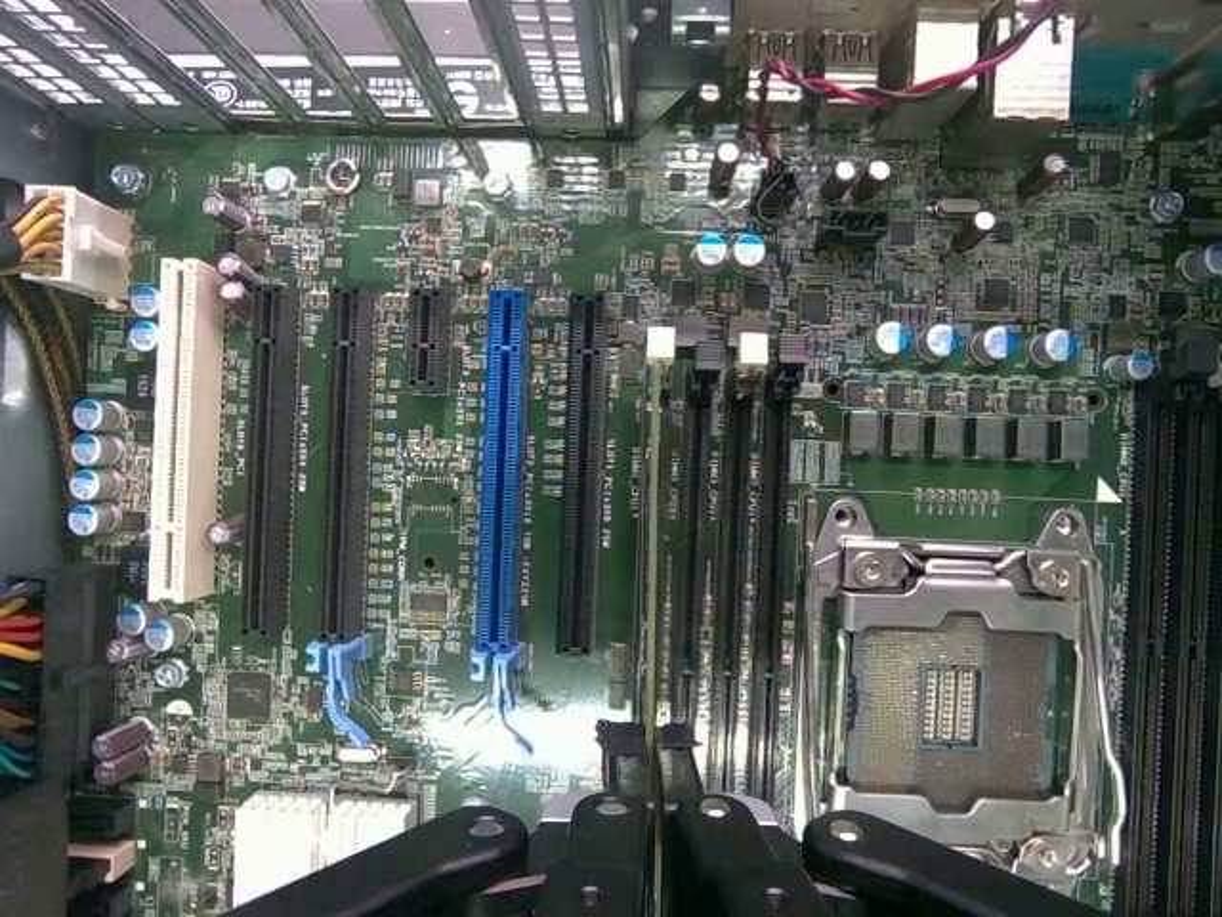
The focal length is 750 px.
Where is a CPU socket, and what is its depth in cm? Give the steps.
Pixel: (948, 707)
Edge pixels: (798, 688), (1105, 701)
Span in the image = √((1105 - 798)² + (701 - 688)²) = 307 px
Real span ≈ 7.7 cm
Depth = focal length · real span / span in the image = 750 · 7.7 / 307 = 18.8 cm
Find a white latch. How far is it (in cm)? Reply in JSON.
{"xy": [659, 342], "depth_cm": 17.7}
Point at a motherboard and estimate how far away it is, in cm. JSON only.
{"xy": [442, 572], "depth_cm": 19.7}
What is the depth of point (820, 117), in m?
0.19
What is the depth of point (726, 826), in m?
0.10
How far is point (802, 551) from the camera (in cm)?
19.2
